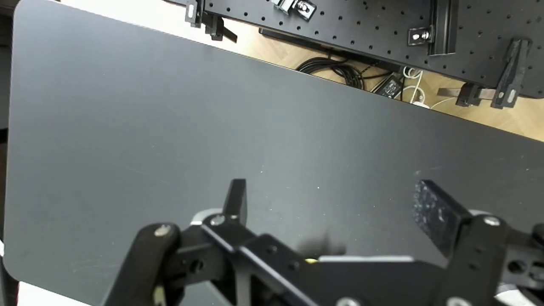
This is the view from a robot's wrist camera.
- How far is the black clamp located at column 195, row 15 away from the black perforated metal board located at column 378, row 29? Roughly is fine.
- 0.31 m
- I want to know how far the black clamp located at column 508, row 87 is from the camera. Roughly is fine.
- 0.50 m
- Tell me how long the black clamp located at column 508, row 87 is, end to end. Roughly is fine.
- 0.11 m
